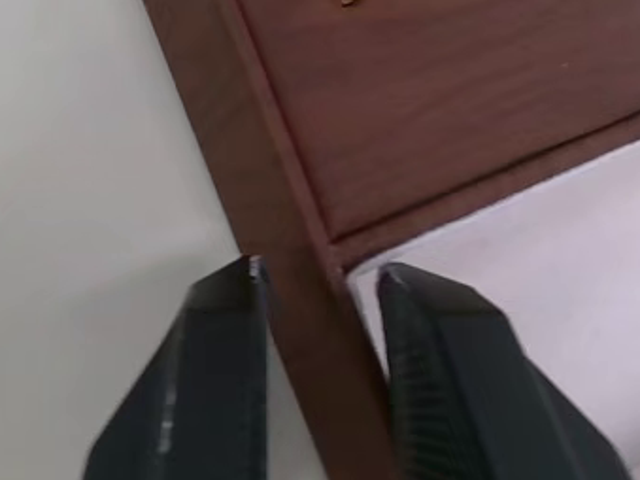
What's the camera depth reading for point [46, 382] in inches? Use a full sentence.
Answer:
The range from the camera to point [46, 382] is 4.1 in.
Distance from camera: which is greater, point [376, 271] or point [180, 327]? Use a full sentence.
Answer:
Of point [376, 271] and point [180, 327], the more remote from the camera is point [376, 271].
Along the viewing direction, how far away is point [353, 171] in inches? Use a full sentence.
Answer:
The camera sees point [353, 171] at a depth of 3.9 in.
